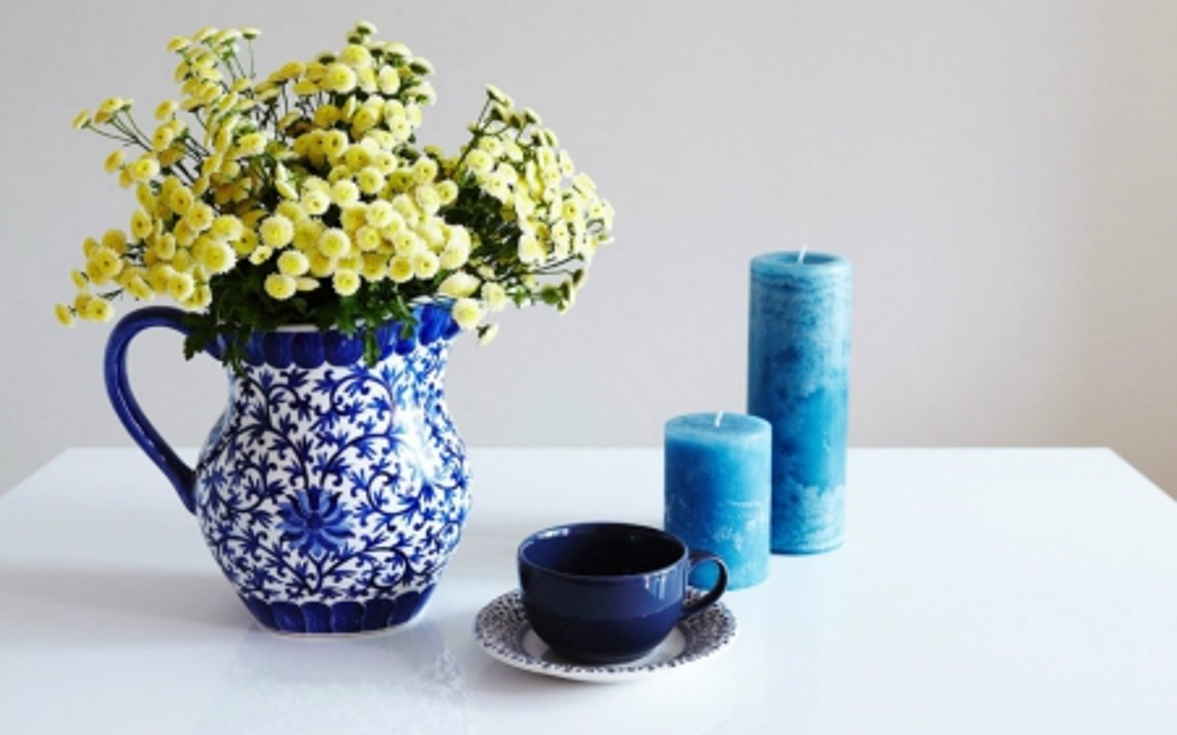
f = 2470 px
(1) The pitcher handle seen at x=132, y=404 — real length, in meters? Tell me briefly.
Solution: 0.12 m or so.
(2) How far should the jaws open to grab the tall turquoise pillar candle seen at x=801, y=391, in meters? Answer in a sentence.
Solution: It's about 0.07 m across.
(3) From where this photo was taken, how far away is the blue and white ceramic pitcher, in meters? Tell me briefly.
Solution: Estimated at 1.42 m.
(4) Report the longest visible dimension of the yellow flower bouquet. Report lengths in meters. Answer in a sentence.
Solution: I'd put the yellow flower bouquet at 0.28 m.
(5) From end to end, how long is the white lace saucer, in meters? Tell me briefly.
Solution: Best guess, 0.15 m.
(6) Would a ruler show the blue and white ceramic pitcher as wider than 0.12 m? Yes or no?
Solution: Yes.
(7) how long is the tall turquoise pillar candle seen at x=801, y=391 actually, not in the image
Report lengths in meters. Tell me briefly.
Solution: About 0.20 m.
